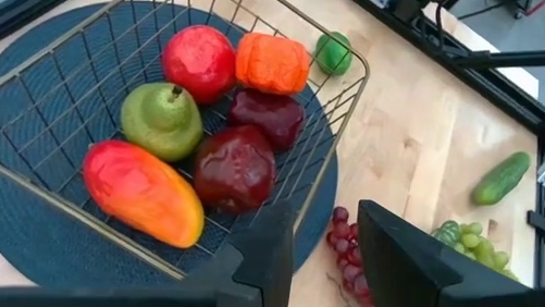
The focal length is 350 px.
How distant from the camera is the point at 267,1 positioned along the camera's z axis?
544 mm

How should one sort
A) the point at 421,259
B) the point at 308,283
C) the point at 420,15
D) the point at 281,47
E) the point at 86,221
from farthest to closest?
1. the point at 420,15
2. the point at 308,283
3. the point at 281,47
4. the point at 86,221
5. the point at 421,259

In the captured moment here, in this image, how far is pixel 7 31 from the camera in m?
0.38

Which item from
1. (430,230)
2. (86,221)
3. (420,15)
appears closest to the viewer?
(86,221)

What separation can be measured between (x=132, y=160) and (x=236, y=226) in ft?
0.41

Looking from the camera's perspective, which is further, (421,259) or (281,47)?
(281,47)

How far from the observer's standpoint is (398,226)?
8.3cm

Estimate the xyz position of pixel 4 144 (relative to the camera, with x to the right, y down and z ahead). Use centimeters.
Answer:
(-24.2, -0.8, 33.1)

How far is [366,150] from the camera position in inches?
18.97

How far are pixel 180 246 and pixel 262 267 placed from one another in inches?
10.50

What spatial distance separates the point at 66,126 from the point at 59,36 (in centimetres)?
11.1

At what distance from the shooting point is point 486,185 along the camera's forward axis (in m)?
0.50

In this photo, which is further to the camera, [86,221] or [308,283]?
[308,283]

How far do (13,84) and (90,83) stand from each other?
0.07 meters

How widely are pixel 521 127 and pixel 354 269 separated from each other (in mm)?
511

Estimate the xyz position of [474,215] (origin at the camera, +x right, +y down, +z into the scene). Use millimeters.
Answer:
(299, 91, 501)

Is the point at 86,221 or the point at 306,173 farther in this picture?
the point at 306,173

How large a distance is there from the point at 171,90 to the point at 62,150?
12.9 centimetres

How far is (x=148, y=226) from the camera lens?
0.30m

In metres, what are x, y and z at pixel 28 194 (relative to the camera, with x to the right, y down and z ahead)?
(-0.214, 0.036, 0.320)

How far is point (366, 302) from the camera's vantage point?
1.146ft

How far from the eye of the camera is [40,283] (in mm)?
295

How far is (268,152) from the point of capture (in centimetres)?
34.7
